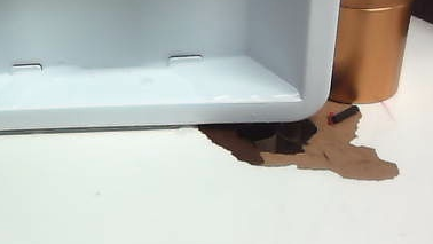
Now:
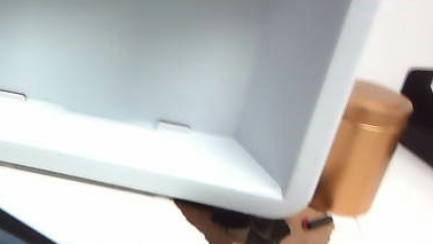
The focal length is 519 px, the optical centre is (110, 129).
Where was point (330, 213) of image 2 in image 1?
[356, 103]
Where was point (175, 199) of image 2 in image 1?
[200, 126]
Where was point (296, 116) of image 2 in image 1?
[291, 16]
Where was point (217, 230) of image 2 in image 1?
[243, 145]
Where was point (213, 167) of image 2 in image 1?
[229, 87]
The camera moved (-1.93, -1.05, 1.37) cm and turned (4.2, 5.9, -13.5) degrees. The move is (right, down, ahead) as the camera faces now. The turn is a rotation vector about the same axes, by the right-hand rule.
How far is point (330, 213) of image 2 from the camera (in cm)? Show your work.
Match in image 1: (356, 103)
Lens distortion: small
Corrected for the turn = (356, 103) rotated by (-4.2, -5.9, 13.5) degrees = (289, 191)
Shift in x = 289 - 330 = -41 px
Pixels from centre = 289 - 110 = 179 px
Depth = (focal length · move right - pixels from centre · move ahead) / shift = (519 · (-1.93) - 179 · 1.37) / (-41) = (-1001.67 - 245.23) / (-41) = -1246.9 / (-41) = 30.4 cm
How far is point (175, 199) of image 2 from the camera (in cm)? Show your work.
Match in image 1: (200, 126)
Lens distortion: small
Corrected for the turn = (200, 126) rotated by (-4.2, -5.9, 13.5) degrees = (140, 178)
Shift in x = 140 - 175 = -35 px
Pixels from centre = 140 - 110 = 30 px
Depth = (focal length · move right - pixels from centre · move ahead) / shift = (519 · (-1.93) - 30 · 1.37) / (-35) = (-1001.67 - 41.1) / (-35) = -1042.77 / (-35) = 29.8 cm
